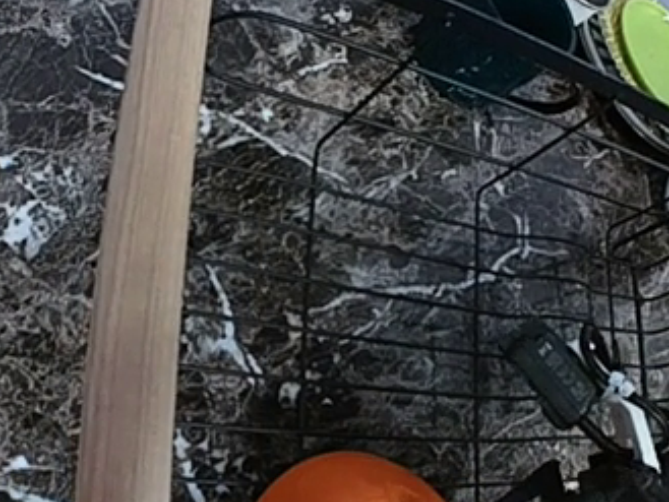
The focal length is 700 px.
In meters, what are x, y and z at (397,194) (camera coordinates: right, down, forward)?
(0.040, -0.036, 0.439)

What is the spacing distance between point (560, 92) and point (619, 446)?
0.361 metres

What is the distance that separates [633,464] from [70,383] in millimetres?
255

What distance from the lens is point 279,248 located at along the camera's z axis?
384mm

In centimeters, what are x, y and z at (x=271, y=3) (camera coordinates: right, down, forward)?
(-4.0, -16.0, 43.0)

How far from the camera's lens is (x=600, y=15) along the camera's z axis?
22.61 inches

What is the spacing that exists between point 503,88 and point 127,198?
1.244 feet

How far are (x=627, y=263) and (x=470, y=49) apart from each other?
0.236 meters

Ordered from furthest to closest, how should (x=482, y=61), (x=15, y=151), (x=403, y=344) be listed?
1. (x=482, y=61)
2. (x=403, y=344)
3. (x=15, y=151)

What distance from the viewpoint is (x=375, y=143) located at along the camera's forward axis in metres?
0.441

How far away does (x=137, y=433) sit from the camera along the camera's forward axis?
129mm

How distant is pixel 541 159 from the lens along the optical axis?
527 millimetres

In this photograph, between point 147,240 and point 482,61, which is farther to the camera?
point 482,61

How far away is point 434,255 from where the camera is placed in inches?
17.34

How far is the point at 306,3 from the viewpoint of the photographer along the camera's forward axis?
445 mm

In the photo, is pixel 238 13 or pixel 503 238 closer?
pixel 238 13

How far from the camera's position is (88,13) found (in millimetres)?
359

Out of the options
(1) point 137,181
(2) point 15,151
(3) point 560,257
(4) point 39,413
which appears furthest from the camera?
(3) point 560,257

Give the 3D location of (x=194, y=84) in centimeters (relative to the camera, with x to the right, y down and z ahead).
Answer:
(-3.2, -3.8, 15.5)

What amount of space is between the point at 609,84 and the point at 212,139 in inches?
8.48

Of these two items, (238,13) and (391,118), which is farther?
(391,118)

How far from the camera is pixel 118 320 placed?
0.443 ft
